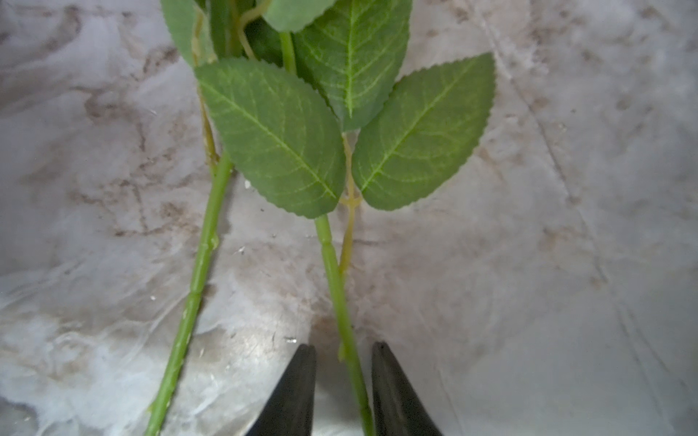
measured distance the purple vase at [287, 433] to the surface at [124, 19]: Can't see any purple vase.
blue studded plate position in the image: Blue studded plate not found.
pixel of the leaves: [279, 136]
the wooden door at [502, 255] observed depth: Can't see any wooden door.
